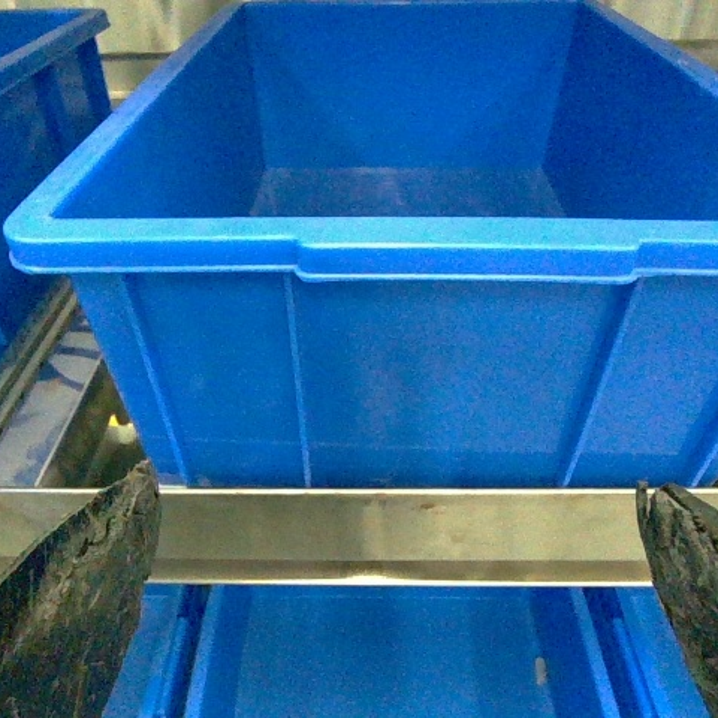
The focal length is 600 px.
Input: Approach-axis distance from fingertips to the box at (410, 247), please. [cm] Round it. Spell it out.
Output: Twelve centimetres
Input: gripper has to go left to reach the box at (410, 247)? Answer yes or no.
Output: No
